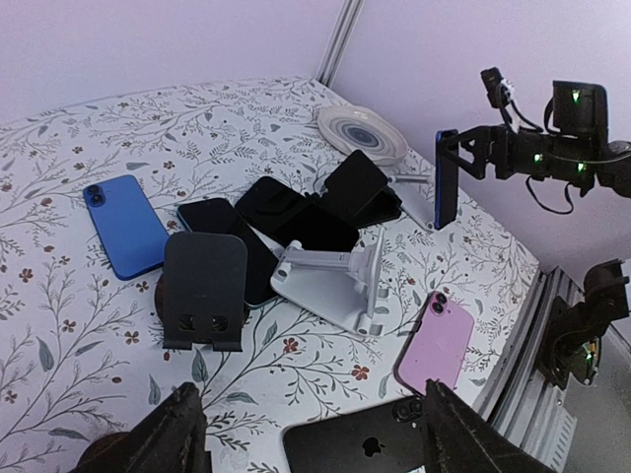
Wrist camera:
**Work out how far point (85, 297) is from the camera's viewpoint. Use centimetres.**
The depth is 26.3 cm.

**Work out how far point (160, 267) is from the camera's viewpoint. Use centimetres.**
The depth is 31.6 cm.

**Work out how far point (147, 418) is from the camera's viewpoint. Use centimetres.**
The depth is 6.8 cm.

